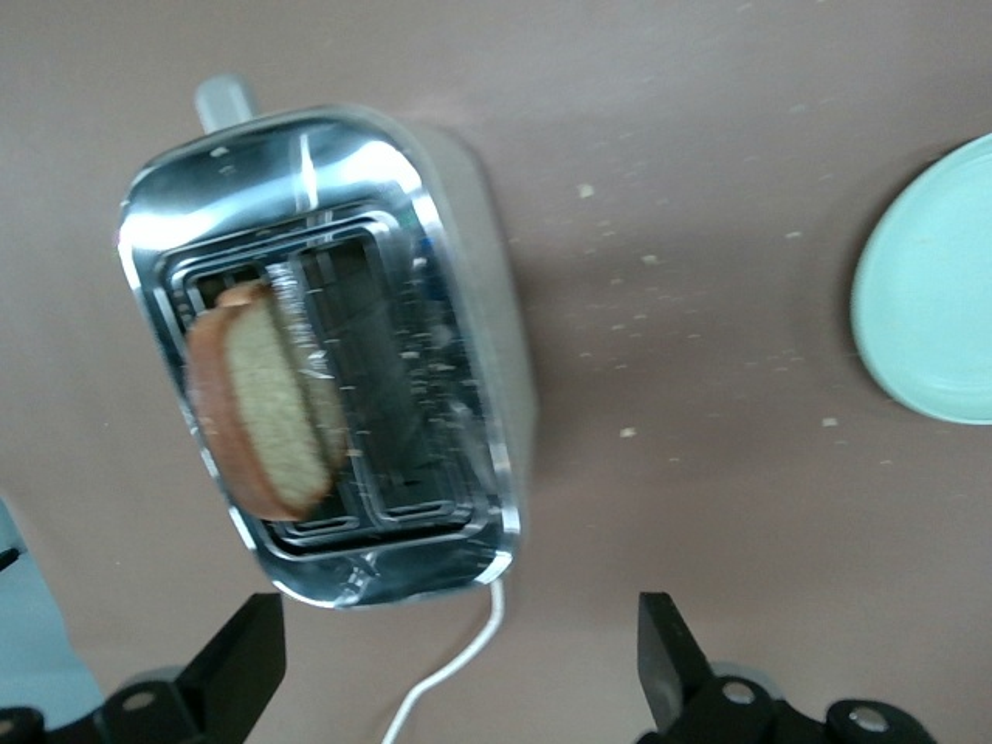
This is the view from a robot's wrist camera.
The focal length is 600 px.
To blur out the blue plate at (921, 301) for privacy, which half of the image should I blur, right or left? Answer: Right.
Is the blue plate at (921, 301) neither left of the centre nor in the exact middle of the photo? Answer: Yes.
